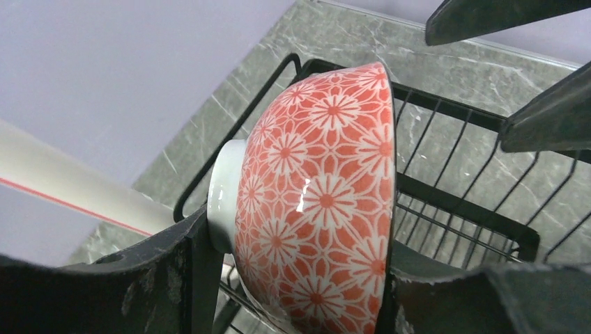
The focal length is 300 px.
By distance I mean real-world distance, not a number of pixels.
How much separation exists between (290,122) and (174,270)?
0.169ft

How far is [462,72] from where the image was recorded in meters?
0.534

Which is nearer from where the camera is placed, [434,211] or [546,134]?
[546,134]

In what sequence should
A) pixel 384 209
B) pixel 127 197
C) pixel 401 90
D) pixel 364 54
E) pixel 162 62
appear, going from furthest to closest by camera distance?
pixel 364 54 → pixel 162 62 → pixel 401 90 → pixel 127 197 → pixel 384 209

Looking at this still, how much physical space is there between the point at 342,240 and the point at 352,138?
0.026 m

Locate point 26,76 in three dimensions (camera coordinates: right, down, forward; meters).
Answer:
(-0.339, -0.117, 0.376)

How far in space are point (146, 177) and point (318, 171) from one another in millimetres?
564

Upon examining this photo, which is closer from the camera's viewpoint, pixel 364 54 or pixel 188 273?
pixel 188 273

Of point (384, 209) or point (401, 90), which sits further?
point (401, 90)

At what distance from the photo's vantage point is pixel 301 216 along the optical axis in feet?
0.250

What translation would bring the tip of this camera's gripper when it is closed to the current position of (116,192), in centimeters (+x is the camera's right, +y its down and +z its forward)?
(-10.3, -0.3, 3.4)

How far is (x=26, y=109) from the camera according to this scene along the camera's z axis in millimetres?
392

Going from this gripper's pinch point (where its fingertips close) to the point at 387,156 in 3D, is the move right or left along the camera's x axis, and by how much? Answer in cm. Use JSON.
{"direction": "right", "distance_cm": 2.9}

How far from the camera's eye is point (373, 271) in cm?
7.1

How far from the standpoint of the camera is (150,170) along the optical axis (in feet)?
1.868

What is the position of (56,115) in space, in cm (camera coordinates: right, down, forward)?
(-33.8, -7.6, 42.2)

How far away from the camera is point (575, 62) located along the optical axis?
503mm

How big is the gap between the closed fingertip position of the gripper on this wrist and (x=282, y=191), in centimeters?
7.1

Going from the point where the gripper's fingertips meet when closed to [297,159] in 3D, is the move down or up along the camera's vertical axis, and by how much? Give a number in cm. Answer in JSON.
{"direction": "up", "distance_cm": 2.0}

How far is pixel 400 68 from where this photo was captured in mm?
564

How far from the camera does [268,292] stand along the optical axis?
8.3 centimetres

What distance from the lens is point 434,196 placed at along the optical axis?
39.6 centimetres

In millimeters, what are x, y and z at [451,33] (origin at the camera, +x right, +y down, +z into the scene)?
(75, -65, 143)

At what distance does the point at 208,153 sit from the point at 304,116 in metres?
0.503

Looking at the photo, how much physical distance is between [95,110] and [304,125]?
19.50 inches

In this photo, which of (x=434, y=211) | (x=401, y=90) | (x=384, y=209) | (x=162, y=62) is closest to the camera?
(x=384, y=209)

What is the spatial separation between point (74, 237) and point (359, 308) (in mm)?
603
